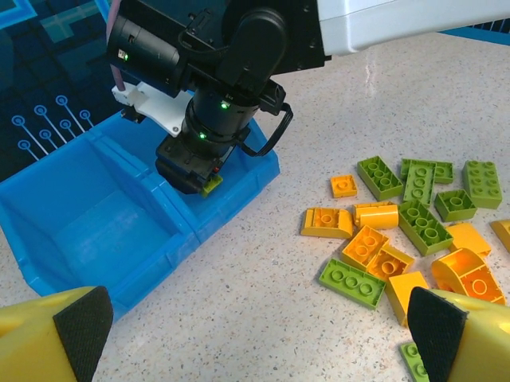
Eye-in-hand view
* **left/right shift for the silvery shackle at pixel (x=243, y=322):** silvery shackle not visible
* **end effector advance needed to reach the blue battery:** not found
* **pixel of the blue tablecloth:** not in view
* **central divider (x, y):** (x=163, y=203)
